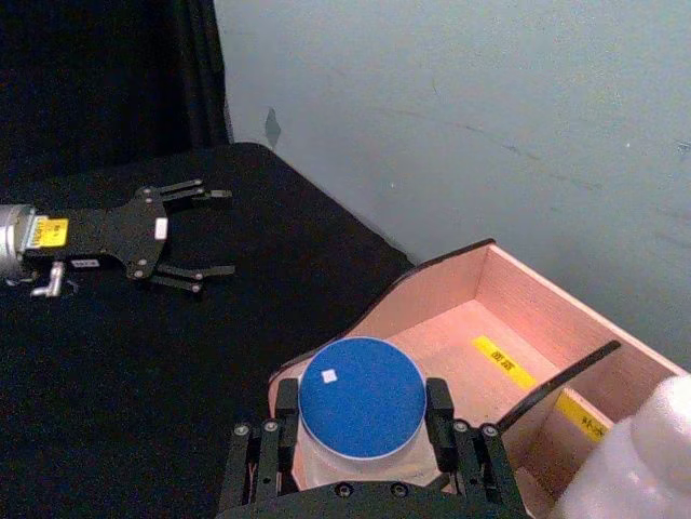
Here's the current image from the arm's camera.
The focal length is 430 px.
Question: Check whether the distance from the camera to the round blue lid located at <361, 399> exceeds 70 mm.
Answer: yes

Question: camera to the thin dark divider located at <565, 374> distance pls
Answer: approximately 229 mm

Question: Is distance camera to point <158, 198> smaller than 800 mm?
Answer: yes

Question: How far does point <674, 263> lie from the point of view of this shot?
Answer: approximately 288 mm

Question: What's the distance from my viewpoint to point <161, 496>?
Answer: approximately 299 mm

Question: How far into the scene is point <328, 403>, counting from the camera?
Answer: approximately 150 mm

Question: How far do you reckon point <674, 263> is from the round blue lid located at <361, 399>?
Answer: approximately 263 mm

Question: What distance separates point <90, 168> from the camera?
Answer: approximately 841 mm

